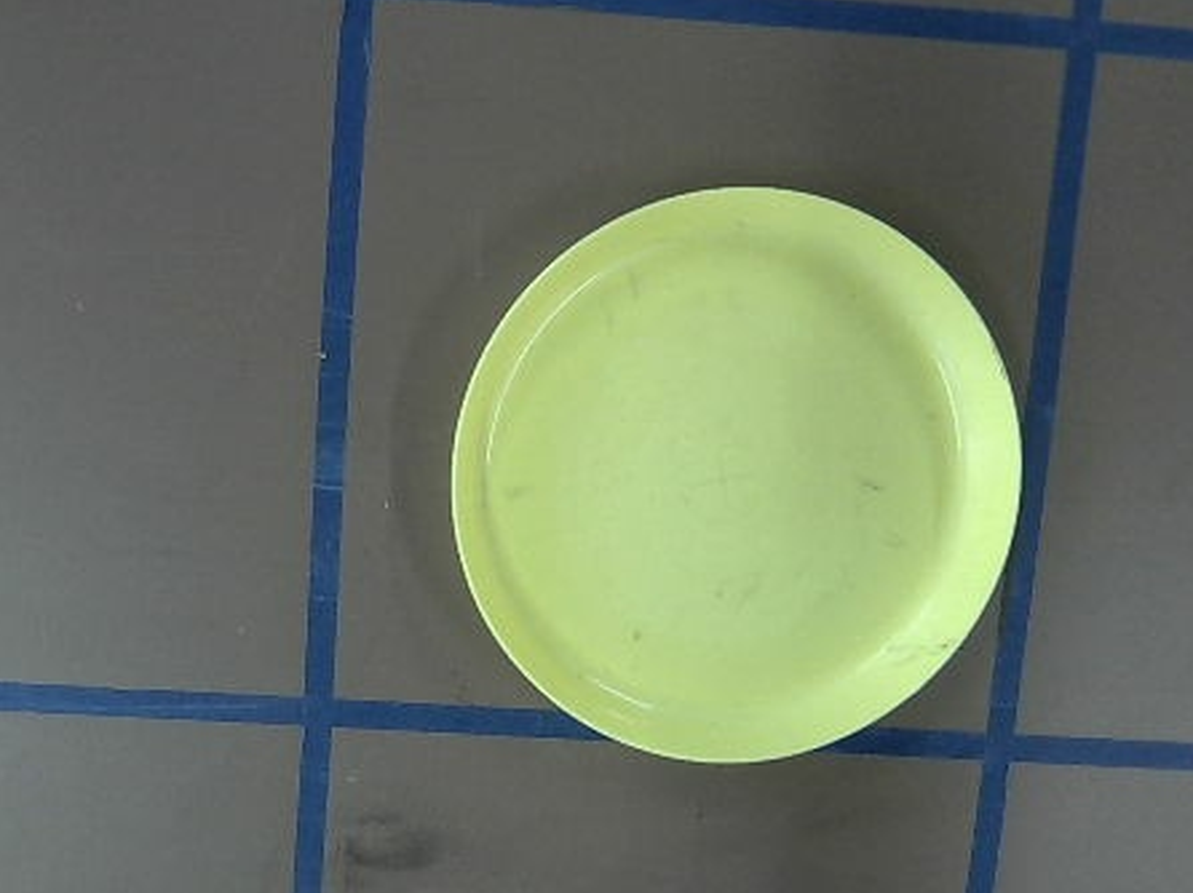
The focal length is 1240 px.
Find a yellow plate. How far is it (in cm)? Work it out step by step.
Location: (736, 442)
Edge pixels: (735, 191), (735, 760)
Apparent size = 760 - 191 = 569 px
Real size ≈ 18.6 cm
Depth = focal length × real size / apparent size = 1240 × 18.6 / 569 = 40.5 cm
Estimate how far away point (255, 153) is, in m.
0.40
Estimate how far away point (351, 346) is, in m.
0.41
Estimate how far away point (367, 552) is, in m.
0.42
